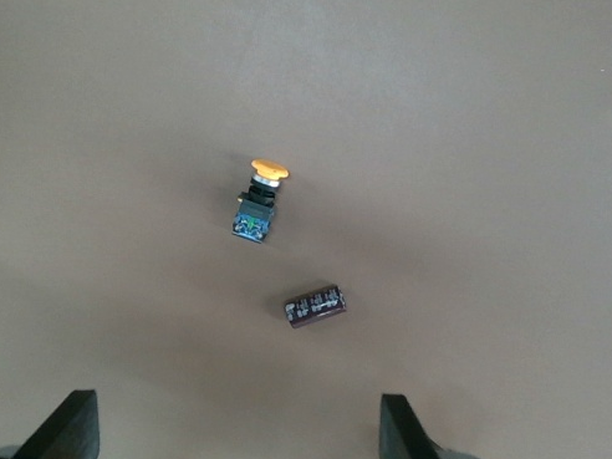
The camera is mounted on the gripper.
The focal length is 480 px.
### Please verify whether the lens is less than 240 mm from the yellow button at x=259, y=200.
no

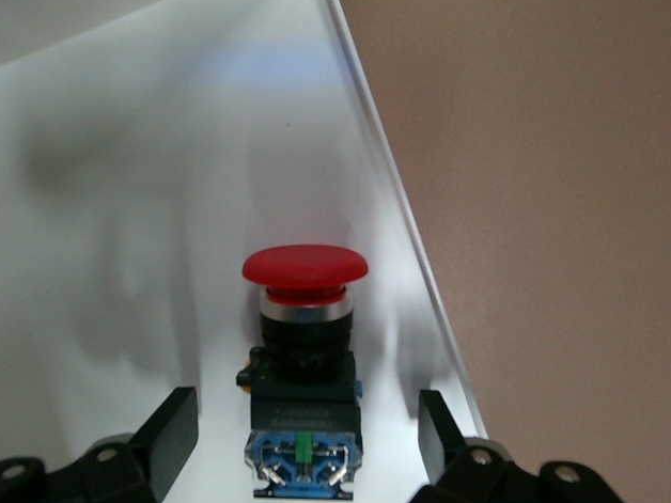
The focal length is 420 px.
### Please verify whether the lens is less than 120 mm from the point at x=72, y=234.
no

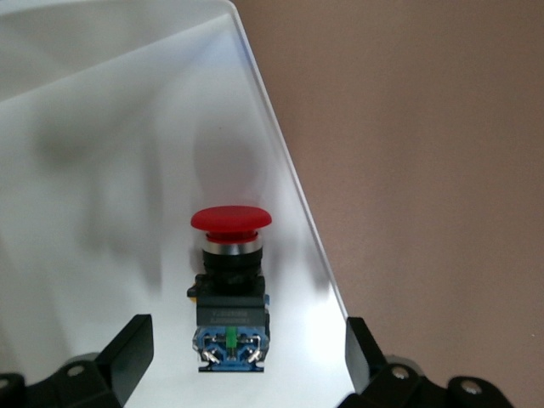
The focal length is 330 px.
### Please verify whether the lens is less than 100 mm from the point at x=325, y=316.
no

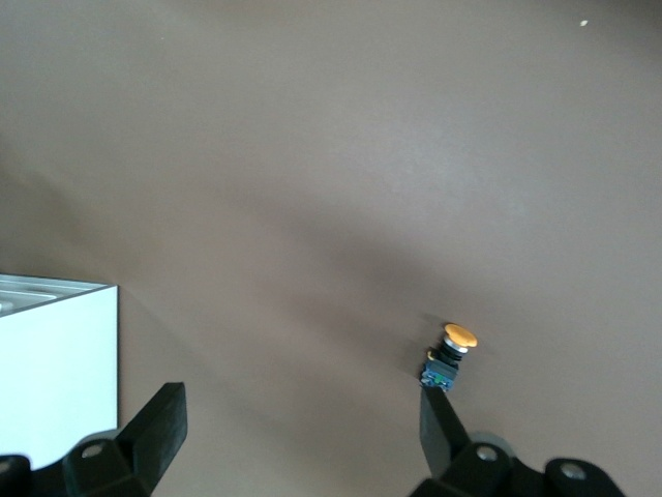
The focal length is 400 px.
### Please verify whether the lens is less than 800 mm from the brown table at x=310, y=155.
yes

